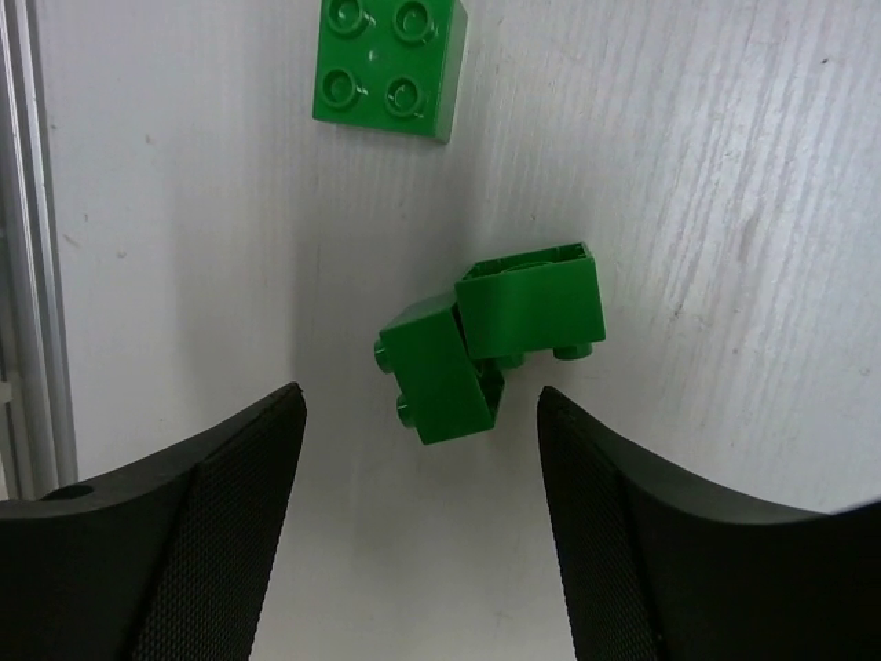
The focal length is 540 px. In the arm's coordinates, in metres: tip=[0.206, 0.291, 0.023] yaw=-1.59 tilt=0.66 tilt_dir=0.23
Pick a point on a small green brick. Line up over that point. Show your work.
Small green brick: pixel (390, 54)
Going straight down, the gripper lands at: (418, 398)
Error right in the picture ≈ -0.005 m
Error up in the picture ≈ 0.086 m
Picture right, in the arm's axes = (cos(yaw), sin(yaw)) = (cos(-1.59), sin(-1.59)) = (-0.019, -1.000)
Picture up, in the arm's axes = (-sin(yaw), cos(yaw)) = (1.000, -0.019)
Move = error right · picture right + error up · picture up = -0.005 · (-0.019, -1.000) + 0.086 · (1.000, -0.019) = (0.086, 0.003) m
Goal = tip + move = (0.206, 0.291) + (0.086, 0.003) = (0.292, 0.294) m
Length of the move = √(0.086² + 0.003²) = 0.086 m
Already lined up (within 0.02 m)? 0.086 ≥ 0.02, so no
